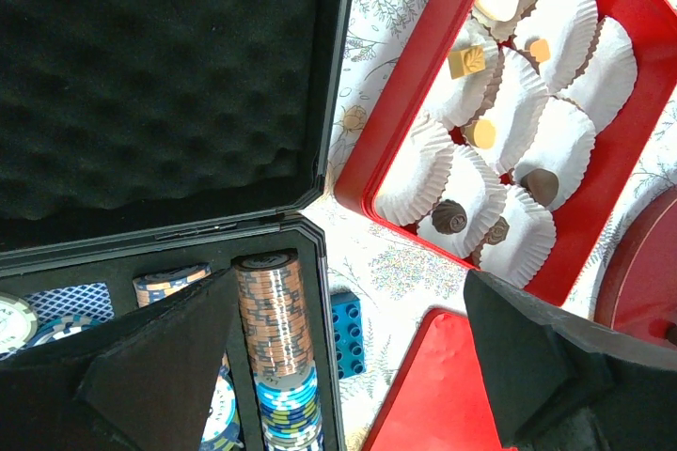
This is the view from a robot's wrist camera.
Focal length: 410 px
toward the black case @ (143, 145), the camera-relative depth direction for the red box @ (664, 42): closer
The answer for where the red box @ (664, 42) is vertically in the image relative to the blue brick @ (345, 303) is up.
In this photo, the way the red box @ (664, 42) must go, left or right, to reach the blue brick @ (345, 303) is left.
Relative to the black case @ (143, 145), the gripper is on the right.
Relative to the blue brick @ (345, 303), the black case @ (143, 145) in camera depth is closer.
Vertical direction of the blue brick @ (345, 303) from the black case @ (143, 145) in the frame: down
